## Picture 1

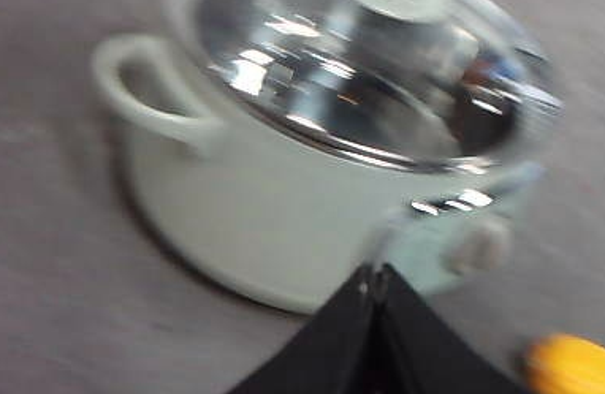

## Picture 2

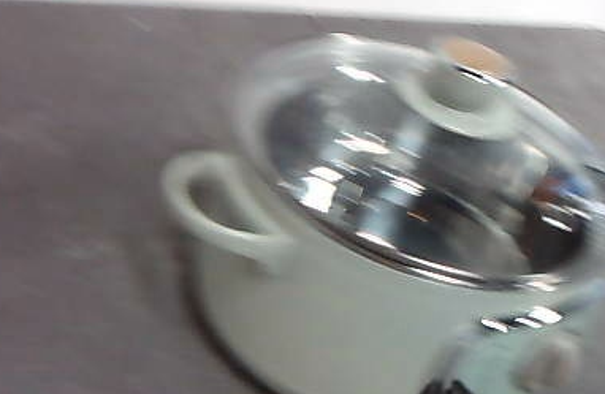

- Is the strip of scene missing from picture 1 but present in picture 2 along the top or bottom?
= top
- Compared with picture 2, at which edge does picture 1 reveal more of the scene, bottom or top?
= bottom
